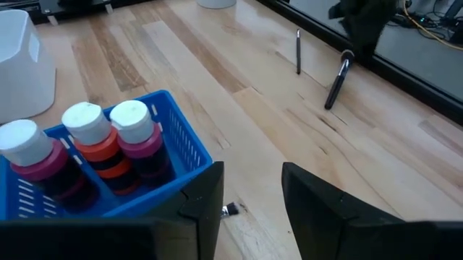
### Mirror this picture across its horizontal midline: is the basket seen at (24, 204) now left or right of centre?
left

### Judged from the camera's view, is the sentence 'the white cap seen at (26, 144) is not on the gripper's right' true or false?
true

